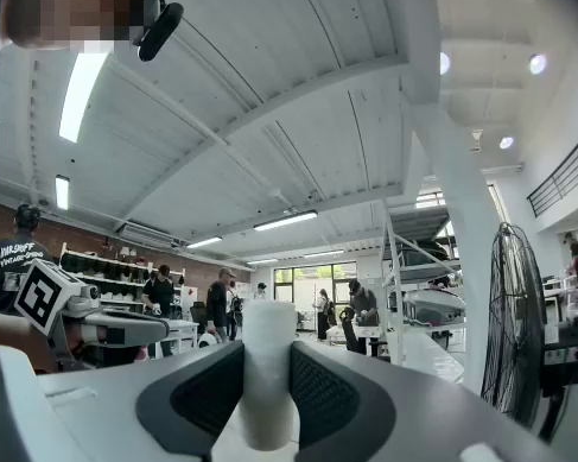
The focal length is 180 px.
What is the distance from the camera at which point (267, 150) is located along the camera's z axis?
2068mm

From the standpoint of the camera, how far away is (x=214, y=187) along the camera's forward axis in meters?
2.65

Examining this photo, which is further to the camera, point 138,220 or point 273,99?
point 138,220

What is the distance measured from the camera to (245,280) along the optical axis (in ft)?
18.22

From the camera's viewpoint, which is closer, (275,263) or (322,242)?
(322,242)

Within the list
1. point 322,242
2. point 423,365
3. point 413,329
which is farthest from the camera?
point 322,242

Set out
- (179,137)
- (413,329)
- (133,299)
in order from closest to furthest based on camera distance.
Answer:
(413,329) < (179,137) < (133,299)

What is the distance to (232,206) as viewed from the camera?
10.595ft

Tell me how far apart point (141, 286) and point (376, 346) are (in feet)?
16.10

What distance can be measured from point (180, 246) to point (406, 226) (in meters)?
5.04

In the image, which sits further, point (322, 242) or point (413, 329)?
point (322, 242)

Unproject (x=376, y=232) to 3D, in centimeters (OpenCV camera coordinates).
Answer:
(226.7, -0.4, 444.7)

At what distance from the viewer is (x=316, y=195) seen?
3034 mm

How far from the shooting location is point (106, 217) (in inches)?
114.90

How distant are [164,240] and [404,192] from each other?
5.29m

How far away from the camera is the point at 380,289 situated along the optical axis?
518.7 cm

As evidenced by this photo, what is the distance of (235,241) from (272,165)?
3261 mm

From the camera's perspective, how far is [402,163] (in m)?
2.13

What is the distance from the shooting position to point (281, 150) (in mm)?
2082

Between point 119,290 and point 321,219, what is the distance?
15.870ft

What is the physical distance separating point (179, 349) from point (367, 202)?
425.9 centimetres

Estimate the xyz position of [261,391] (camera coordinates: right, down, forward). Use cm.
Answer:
(-1.4, 9.2, 7.8)

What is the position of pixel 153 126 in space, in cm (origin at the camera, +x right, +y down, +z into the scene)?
(-138.7, -116.2, 148.3)
